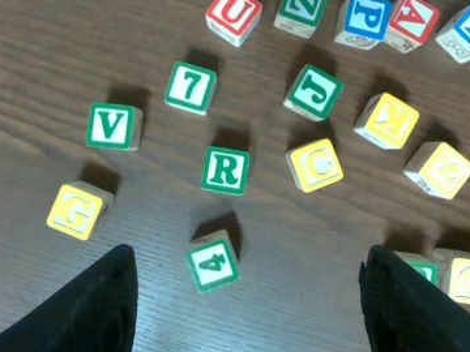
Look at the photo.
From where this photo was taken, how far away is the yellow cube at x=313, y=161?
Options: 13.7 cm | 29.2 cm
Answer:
29.2 cm
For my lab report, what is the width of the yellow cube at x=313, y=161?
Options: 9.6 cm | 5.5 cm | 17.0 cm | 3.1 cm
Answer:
3.1 cm
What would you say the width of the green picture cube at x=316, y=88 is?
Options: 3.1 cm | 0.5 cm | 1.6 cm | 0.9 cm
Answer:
3.1 cm
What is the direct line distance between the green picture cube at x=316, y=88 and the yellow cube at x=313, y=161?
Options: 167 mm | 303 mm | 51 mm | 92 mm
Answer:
51 mm
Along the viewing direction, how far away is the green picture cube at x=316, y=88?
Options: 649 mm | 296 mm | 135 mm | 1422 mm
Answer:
296 mm
